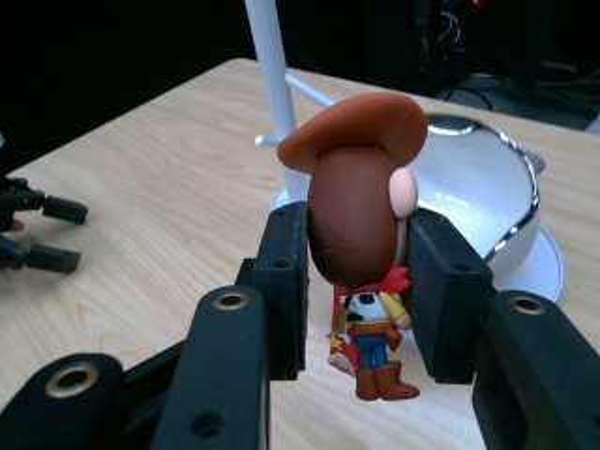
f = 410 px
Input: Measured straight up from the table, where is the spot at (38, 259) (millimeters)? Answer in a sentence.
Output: The spot at (38, 259) is 31 mm above the table.
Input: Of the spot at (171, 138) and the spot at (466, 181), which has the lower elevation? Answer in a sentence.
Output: Of the spot at (171, 138) and the spot at (466, 181), the spot at (171, 138) is lower.
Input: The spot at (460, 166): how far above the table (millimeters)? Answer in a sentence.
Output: Relative to the table, the height of the spot at (460, 166) is 70 mm.
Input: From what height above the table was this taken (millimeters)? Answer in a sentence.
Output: The camera is 259 mm above the table.
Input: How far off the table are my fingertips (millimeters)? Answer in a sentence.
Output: The tool tip's height over the table is 177 mm.
